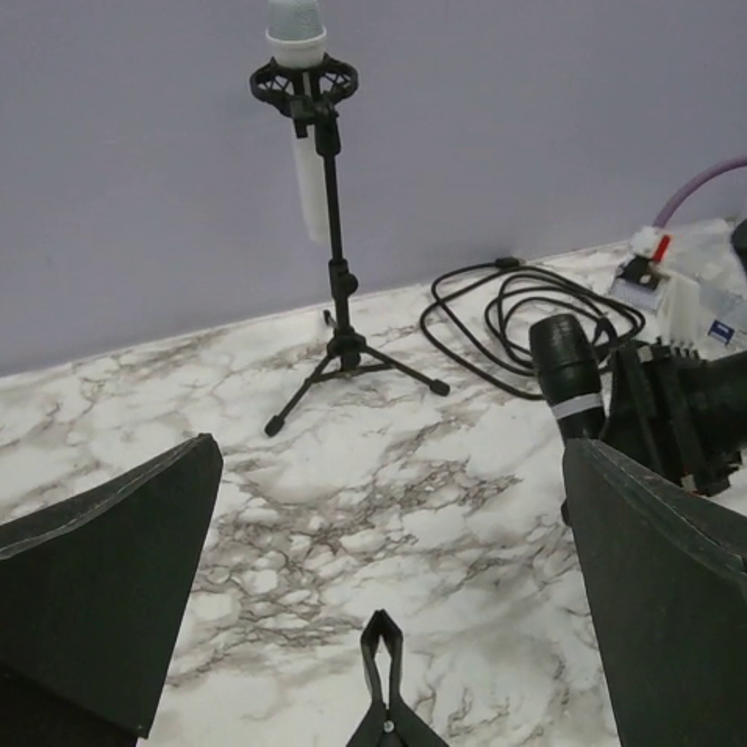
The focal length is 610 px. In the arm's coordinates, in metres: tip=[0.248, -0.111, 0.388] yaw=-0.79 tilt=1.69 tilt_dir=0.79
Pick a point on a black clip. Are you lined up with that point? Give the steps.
Black clip: at (391, 724)
Going straight down, the gripper lands at: (394, 692)
Error right in the image ≈ -0.001 m
Error up in the image ≈ -0.013 m
Image right, in the arm's axes = (cos(yaw), sin(yaw)) = (cos(-0.79), sin(-0.79)) = (0.704, -0.710)
Image up, in the arm's axes = (-sin(yaw), cos(yaw)) = (0.710, 0.704)
Move = error right × image right + error up × image up = -0.001 × (0.704, -0.710) + (-0.013) × (0.710, 0.704) = (-0.010, -0.008) m
Target = tip + move = (0.248, -0.111) + (-0.010, -0.008) = (0.238, -0.119) m
Distance to move = √((-0.010)² + (-0.008)²) = 0.013 m
Lined up (within 0.02 m)? 0.013 < 0.02, so yes
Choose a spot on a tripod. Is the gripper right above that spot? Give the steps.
Tripod: at (308, 105)
Going straight down, the gripper lands at: (394, 692)
Error right in the image ≈ -0.085 m
Error up in the image ≈ 0.413 m
Image right, in the arm's axes = (cos(yaw), sin(yaw)) = (cos(-0.79), sin(-0.79)) = (0.704, -0.710)
Image up, in the arm's axes = (-sin(yaw), cos(yaw)) = (0.710, 0.704)
Move = error right × image right + error up × image up = -0.085 × (0.704, -0.710) + 0.413 × (0.710, 0.704) = (0.233, 0.351) m
Target = tip + move = (0.248, -0.111) + (0.233, 0.351) = (0.481, 0.240) m
Distance to move = √(0.233² + 0.351²) = 0.421 m
Lined up (within 0.02 m)? 0.421 ≥ 0.02, so no
